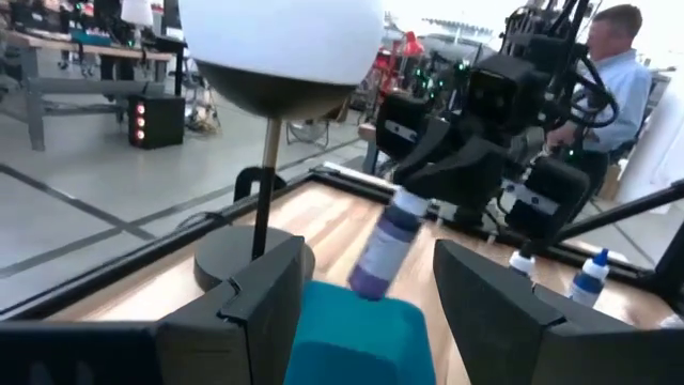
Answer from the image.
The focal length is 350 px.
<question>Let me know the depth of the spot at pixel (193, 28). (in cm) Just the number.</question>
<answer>28.9</answer>
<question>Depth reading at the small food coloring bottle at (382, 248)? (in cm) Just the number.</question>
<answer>27.4</answer>
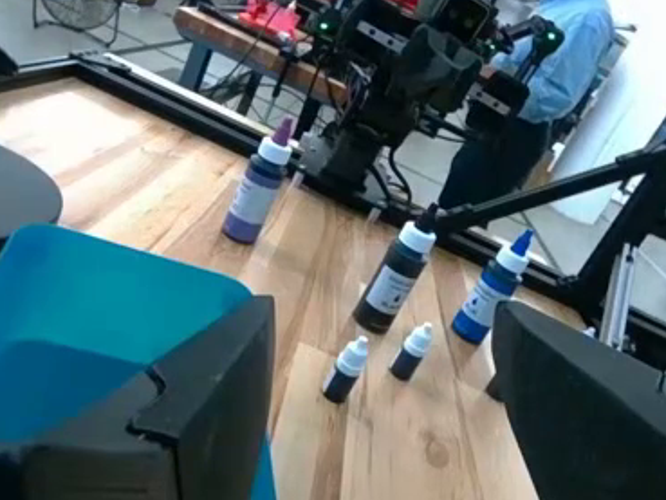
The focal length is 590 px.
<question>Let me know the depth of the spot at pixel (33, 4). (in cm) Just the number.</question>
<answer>406.8</answer>
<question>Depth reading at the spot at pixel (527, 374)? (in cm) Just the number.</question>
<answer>9.2</answer>
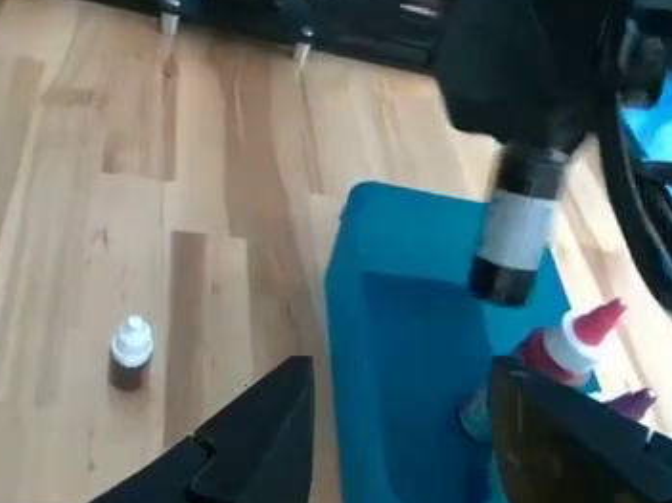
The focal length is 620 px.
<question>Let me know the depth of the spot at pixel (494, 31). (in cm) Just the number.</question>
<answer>20.4</answer>
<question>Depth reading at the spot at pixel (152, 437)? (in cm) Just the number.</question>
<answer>28.7</answer>
